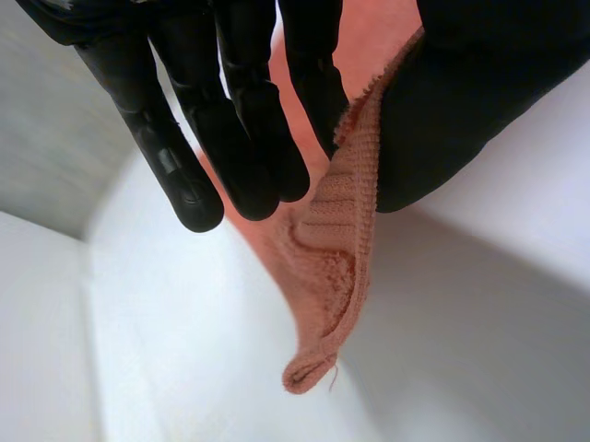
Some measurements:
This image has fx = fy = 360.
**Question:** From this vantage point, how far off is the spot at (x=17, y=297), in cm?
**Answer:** About 42.8cm.

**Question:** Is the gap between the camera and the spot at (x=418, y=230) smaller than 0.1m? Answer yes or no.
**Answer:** no

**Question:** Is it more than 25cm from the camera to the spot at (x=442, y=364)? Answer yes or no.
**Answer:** no

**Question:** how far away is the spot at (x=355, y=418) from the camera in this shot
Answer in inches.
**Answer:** Depth: 7.3in.

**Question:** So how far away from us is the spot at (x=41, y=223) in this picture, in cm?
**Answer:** It's about 62.9cm away.

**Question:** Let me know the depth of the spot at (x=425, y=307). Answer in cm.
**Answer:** 18.4cm from the camera.

